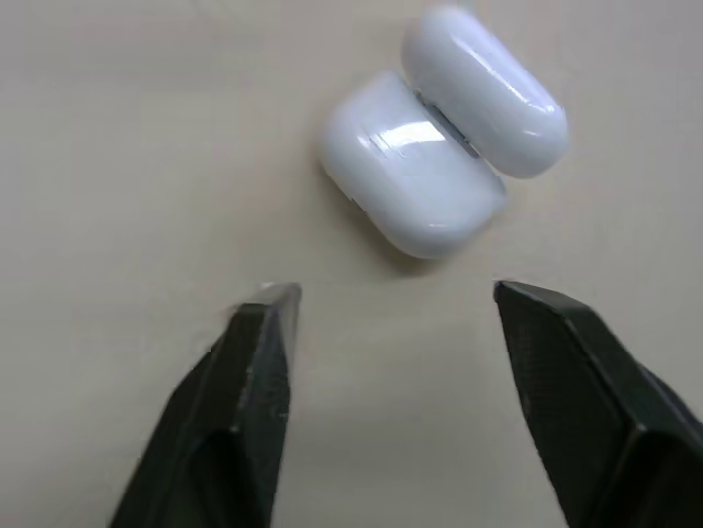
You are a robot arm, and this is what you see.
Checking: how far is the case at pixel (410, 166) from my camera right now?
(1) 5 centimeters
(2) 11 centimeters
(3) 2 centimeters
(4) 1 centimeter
(2) 11 centimeters
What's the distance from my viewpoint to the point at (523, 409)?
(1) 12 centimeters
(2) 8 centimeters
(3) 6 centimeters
(2) 8 centimeters
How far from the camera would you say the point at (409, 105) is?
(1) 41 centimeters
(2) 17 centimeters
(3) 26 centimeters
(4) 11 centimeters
(4) 11 centimeters
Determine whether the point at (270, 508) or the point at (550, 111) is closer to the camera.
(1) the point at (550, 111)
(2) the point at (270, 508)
(2) the point at (270, 508)
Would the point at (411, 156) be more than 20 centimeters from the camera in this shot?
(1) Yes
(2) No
(2) No
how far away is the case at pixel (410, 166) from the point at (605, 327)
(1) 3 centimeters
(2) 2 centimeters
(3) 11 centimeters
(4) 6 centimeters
(4) 6 centimeters
